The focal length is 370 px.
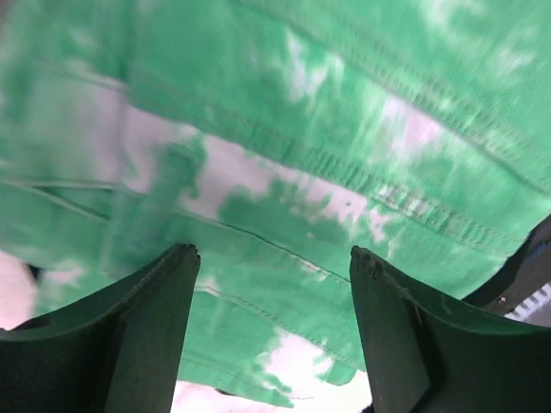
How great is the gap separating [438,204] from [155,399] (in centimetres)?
12.3

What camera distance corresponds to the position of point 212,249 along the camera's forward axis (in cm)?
15.8

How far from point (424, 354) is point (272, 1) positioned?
105 mm

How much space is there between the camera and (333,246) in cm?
16.2

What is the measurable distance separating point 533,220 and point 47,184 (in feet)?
0.623

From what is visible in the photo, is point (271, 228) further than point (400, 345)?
Yes

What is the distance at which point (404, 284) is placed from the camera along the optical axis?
0.326ft

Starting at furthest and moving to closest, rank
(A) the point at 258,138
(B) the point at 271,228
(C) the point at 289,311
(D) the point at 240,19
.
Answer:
(C) the point at 289,311 → (B) the point at 271,228 → (A) the point at 258,138 → (D) the point at 240,19

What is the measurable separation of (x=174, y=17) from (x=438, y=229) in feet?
0.416

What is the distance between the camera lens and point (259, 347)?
0.187m

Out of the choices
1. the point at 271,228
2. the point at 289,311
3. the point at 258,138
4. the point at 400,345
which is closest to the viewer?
the point at 400,345

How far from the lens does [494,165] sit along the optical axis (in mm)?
143

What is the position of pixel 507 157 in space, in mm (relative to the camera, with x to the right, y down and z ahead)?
(90, -19, 142)

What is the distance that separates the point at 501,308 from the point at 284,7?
358 millimetres

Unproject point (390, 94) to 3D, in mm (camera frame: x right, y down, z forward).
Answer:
(41, -40, 133)

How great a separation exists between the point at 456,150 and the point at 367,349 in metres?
0.081

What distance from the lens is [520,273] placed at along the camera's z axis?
1.102 ft

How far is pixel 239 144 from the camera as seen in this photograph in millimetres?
136

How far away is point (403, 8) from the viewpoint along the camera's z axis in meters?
0.120

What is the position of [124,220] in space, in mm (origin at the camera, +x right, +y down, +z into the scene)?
(-56, 5, 139)

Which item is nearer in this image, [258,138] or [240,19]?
[240,19]

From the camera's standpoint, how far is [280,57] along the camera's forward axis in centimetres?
12.2

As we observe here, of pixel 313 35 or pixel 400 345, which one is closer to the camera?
pixel 400 345
